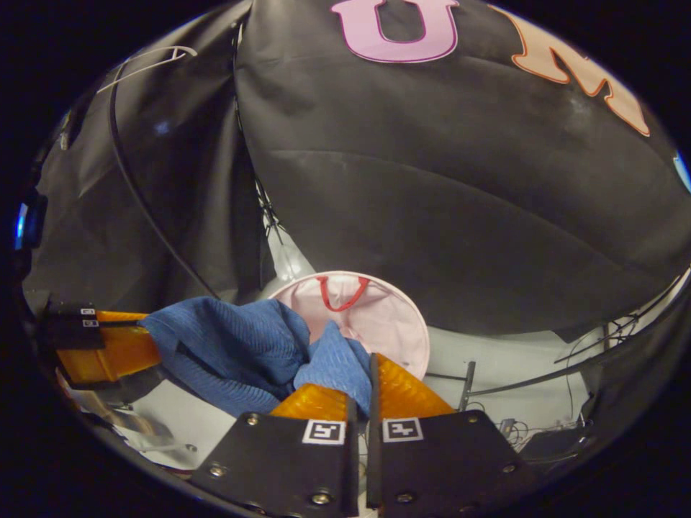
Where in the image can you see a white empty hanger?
(147, 60)

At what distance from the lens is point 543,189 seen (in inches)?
10.83

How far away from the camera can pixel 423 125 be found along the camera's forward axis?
13.07 inches

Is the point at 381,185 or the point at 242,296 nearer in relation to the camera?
the point at 381,185

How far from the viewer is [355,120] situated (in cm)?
38.0

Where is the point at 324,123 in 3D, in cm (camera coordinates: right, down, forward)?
(-5.1, -32.8, 41.1)

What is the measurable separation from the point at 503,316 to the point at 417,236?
40.3cm

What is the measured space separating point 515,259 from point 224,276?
2.563 feet

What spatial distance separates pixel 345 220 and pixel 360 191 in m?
0.098

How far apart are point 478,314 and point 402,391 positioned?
0.628 meters

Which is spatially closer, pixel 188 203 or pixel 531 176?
pixel 531 176

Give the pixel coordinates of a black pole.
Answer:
(137,195)

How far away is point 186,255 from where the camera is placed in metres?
0.552

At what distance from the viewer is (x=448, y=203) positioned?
1.325 ft

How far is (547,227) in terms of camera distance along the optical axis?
30.9 centimetres

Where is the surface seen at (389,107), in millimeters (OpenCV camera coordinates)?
(76, -322, 336)

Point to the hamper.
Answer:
(388, 316)

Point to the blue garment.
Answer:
(237, 352)

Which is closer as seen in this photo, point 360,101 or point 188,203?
point 360,101

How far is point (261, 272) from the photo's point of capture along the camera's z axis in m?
0.726

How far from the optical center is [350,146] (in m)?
0.421
